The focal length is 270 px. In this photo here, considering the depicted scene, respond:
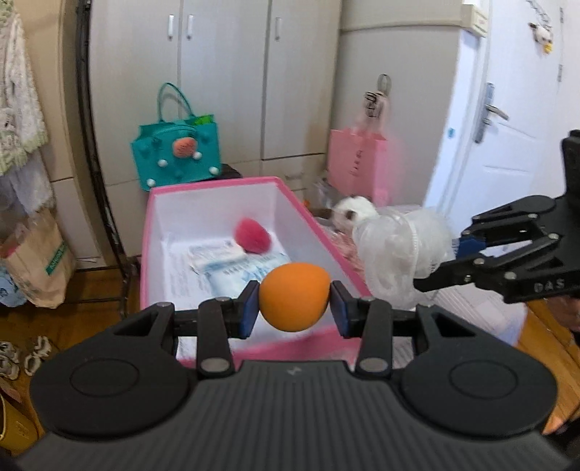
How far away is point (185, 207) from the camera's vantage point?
401mm

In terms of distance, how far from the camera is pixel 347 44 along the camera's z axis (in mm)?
1044

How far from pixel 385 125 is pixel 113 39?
1078mm

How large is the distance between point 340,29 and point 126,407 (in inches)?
56.70

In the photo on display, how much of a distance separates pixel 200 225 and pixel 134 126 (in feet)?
2.382

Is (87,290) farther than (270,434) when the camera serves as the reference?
Yes

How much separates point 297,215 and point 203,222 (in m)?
0.159

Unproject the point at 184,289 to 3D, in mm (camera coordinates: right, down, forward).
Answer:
(-153, 92, 353)

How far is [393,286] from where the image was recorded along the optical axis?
0.157m

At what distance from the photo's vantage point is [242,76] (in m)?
0.959

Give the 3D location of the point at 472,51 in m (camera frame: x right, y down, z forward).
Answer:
(0.547, -0.525, 0.560)

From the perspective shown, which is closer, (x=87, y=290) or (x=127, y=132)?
(x=127, y=132)

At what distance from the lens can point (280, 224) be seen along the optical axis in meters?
0.446

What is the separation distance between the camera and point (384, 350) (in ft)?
0.215

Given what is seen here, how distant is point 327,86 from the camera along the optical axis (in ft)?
3.793

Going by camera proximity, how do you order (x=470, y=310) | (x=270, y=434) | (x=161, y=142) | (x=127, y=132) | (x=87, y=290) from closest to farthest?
1. (x=270, y=434)
2. (x=470, y=310)
3. (x=161, y=142)
4. (x=127, y=132)
5. (x=87, y=290)

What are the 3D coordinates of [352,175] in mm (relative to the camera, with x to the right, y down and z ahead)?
(239, -195, 1056)

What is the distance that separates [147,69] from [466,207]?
132.8 cm

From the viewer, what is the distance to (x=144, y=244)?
0.869ft

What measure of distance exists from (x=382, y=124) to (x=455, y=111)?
31.0cm

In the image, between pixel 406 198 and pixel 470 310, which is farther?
pixel 406 198

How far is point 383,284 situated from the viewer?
161mm

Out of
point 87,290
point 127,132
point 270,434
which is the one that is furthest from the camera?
point 87,290
